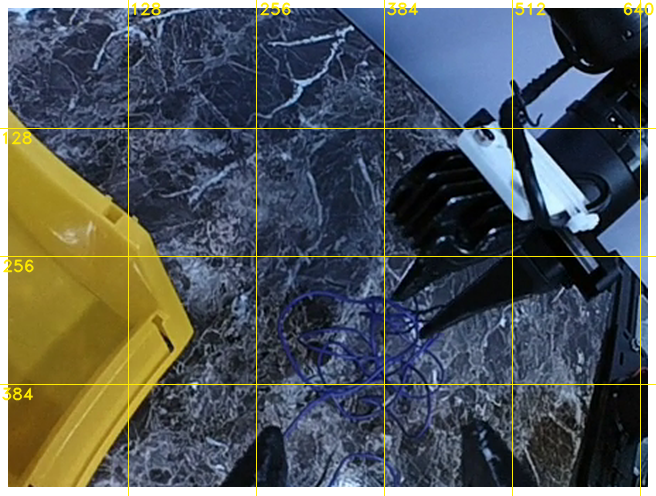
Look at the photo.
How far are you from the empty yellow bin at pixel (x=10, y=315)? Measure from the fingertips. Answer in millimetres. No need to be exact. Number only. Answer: 199
